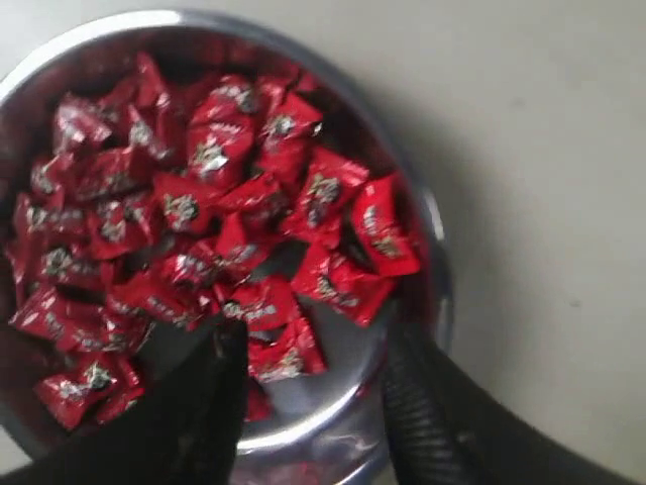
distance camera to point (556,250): 217 mm
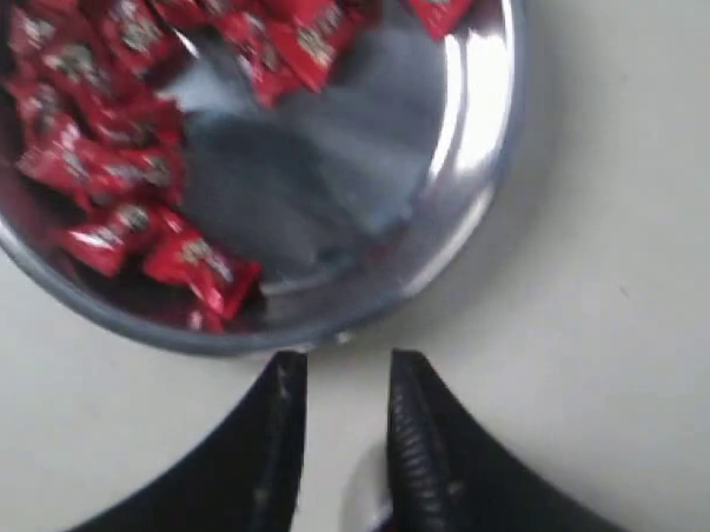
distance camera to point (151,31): 241 mm
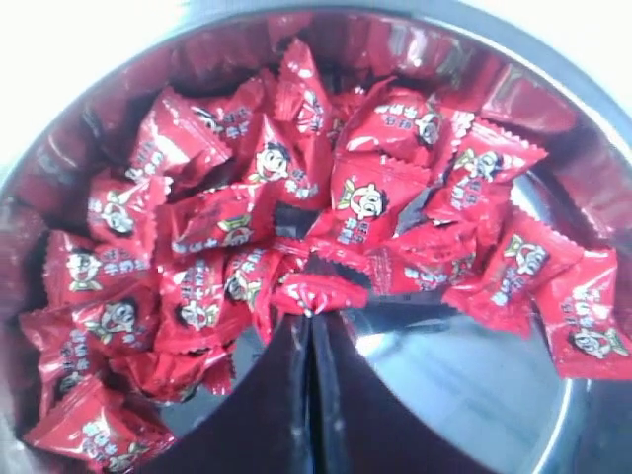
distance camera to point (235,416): 73 mm
